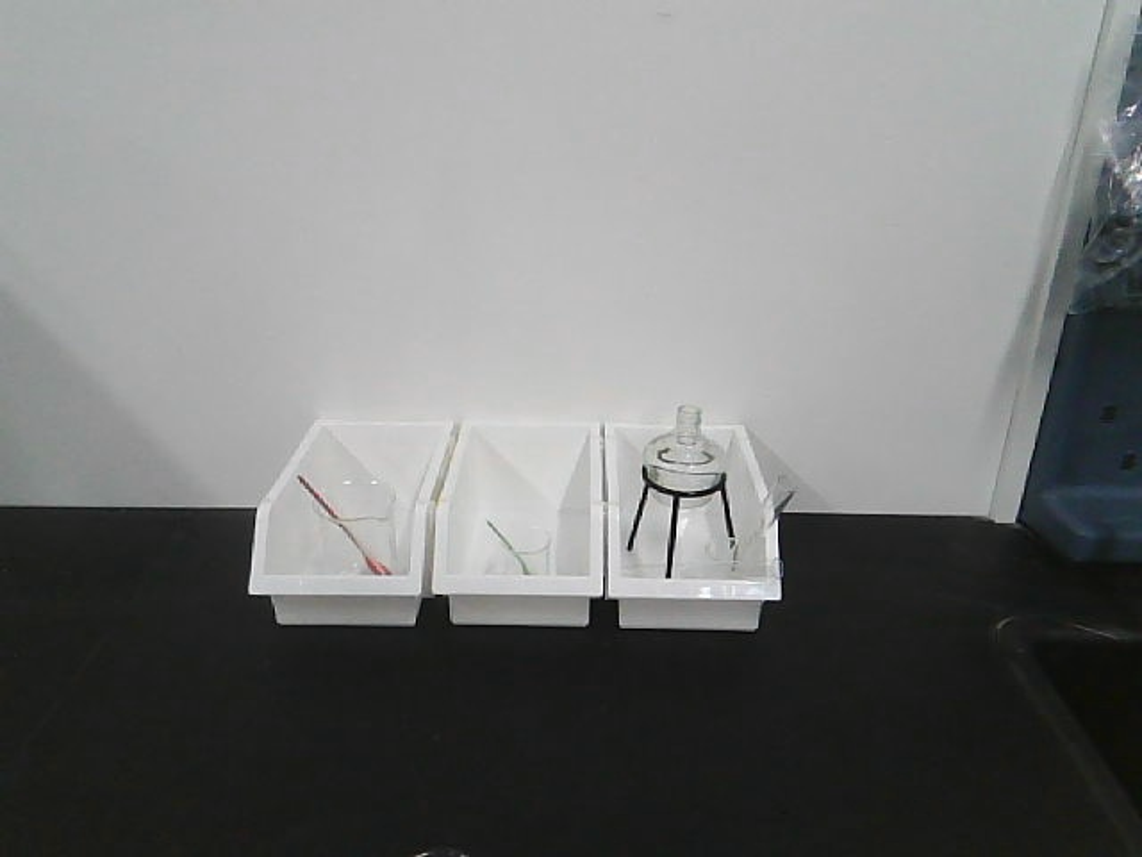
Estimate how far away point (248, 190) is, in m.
0.882
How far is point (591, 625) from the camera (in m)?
0.819
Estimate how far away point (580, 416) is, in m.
0.968
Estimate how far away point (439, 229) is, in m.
0.886
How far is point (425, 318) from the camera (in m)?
0.924
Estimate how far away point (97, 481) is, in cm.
101.5
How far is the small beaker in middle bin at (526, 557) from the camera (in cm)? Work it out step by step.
Real size ≈ 5.9 cm
Edges: (498, 557), (554, 557)
Size in pixels = 554 - 498 = 56 px
Focal length ≈ 880 px
Depth = focal length · real size / size in pixels = 880 · 5.9 / 56 = 92.7 cm
